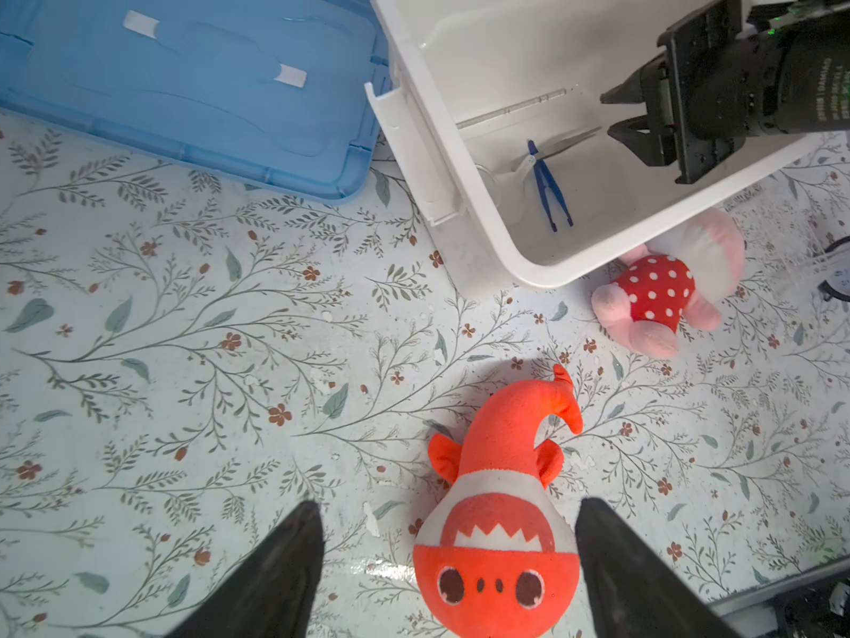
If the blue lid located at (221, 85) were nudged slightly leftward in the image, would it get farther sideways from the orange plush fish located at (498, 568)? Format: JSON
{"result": "yes"}

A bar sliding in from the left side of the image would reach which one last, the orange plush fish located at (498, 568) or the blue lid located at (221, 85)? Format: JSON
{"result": "the orange plush fish"}

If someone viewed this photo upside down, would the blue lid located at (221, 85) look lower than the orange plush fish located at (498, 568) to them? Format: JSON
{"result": "yes"}

